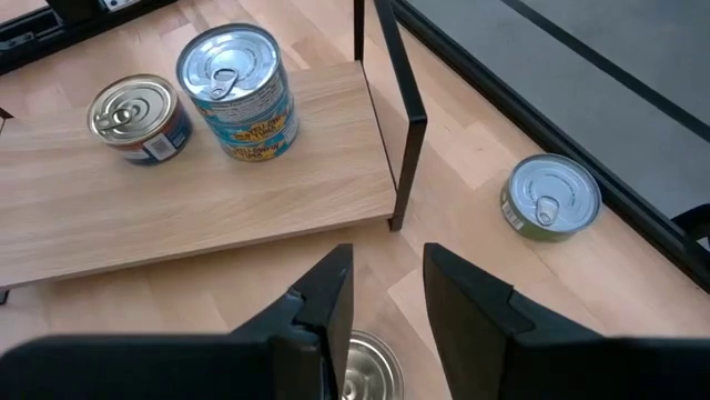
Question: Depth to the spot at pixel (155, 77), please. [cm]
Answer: about 35.8cm

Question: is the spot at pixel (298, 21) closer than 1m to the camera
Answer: yes

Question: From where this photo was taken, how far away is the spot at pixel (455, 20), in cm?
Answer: about 185.8cm

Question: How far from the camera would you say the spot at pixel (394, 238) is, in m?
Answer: about 0.369m

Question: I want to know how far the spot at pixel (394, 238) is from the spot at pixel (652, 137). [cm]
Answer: about 168.4cm

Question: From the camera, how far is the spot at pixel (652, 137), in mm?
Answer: about 1497mm

